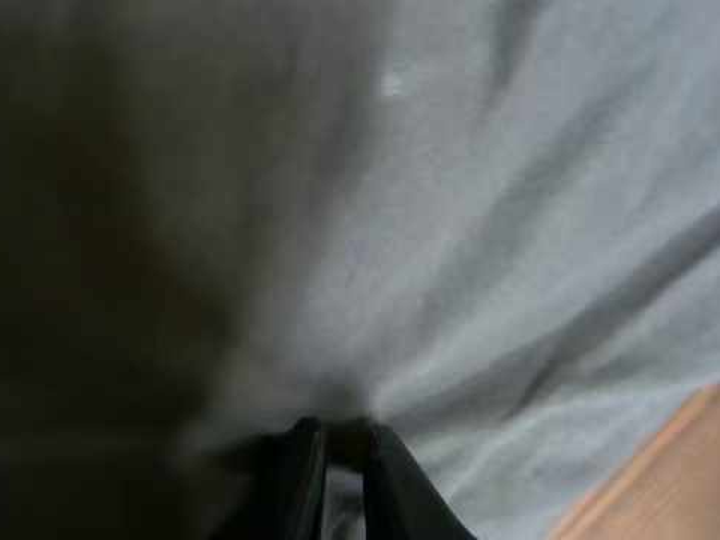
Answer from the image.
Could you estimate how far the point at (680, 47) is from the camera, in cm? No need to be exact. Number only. 11
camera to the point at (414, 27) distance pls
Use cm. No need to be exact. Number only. 8
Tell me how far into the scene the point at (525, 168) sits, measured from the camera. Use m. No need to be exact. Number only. 0.10
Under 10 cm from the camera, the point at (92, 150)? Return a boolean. True
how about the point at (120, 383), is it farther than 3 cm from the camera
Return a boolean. True
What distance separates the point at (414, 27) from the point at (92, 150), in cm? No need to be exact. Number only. 5
